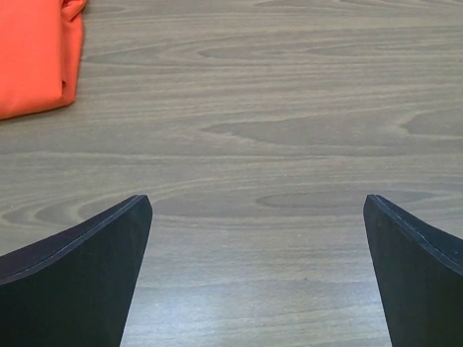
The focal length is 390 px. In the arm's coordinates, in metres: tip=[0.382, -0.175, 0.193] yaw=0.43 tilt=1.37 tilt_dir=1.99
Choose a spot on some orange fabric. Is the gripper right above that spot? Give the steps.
Orange fabric: at (18, 23)
Going straight down, the gripper lands at: (257, 287)
Offset right in the image ≈ -0.243 m
Offset up in the image ≈ 0.246 m
Image right, in the arm's axes = (cos(yaw), sin(yaw)) = (cos(0.43), sin(0.43)) = (0.909, 0.417)
Image up, in the arm's axes = (-sin(yaw), cos(yaw)) = (-0.417, 0.909)
Move = offset right * image right + offset up * image up = -0.243 * (0.909, 0.417) + 0.246 * (-0.417, 0.909) = (-0.323, 0.122) m
Target = tip + move = (0.382, -0.175) + (-0.323, 0.122) = (0.059, -0.053) m
Distance to move = sqrt((-0.323)^2 + 0.122^2) = 0.345 m
Lined up (within 0.02 m)? 0.345 >= 0.02, so no
